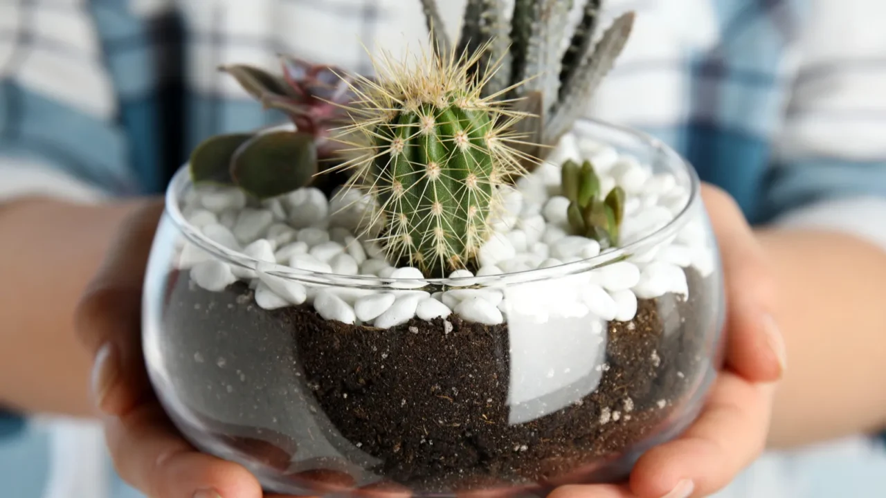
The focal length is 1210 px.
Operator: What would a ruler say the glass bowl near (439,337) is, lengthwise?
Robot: 153mm
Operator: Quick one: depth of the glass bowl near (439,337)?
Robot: 304mm
